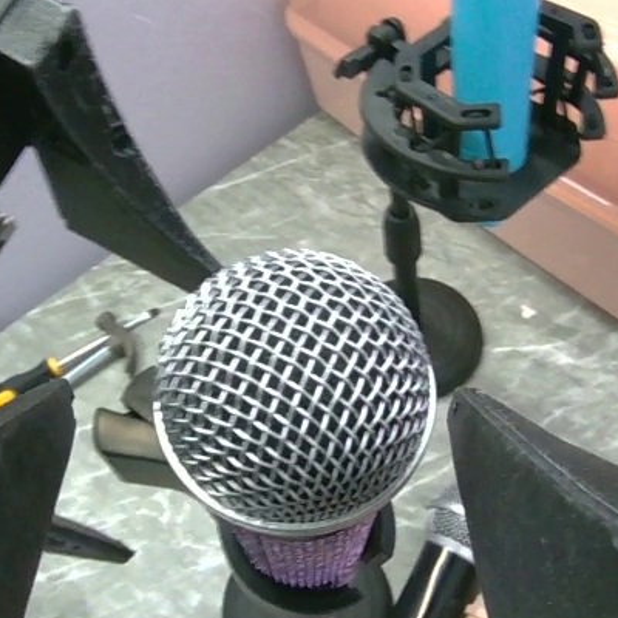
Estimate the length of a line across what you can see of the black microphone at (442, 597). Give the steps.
True size ≈ 3.7 cm
Edge pixels: (406, 584), (467, 606)
Apparent size = sqrt((467 - 406)^2 + (606 - 584)^2) = 65 px
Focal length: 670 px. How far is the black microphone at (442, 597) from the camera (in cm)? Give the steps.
Depth = focal length * true size / apparent size = 670 * 3.7 / 65 = 38.1 cm
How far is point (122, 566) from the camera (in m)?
0.47
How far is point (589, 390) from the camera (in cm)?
48.4
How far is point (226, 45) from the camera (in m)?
0.63
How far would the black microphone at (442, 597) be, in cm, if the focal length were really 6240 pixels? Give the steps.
Depth = focal length * true size / apparent size = 6240 * 3.7 / 65 = 355.2 cm
